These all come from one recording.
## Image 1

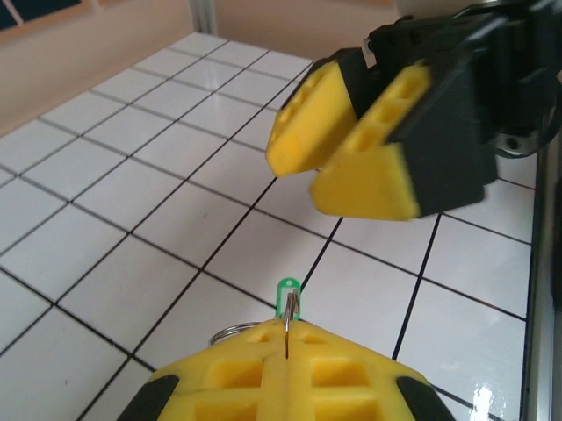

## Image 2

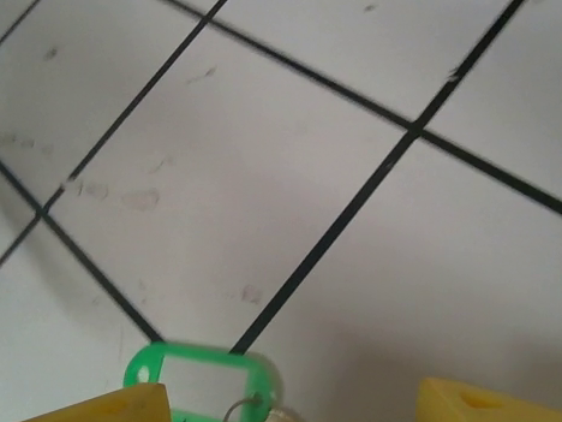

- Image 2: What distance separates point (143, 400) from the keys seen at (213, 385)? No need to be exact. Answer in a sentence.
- That's roughly 6 centimetres.
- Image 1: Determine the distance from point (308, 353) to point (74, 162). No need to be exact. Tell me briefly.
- Around 50 centimetres, point to point.
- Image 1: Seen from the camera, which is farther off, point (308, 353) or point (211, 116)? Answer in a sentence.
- That's point (211, 116).
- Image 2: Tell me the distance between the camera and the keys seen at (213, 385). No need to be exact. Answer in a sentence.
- Its depth is about 13 centimetres.
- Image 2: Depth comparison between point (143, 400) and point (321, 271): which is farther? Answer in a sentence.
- It's point (321, 271).
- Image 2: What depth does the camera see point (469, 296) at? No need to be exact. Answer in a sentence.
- The depth is 12 centimetres.
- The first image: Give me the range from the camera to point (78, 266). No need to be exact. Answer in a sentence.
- That's 36 centimetres.
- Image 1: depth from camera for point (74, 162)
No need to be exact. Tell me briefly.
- Close to 47 centimetres.
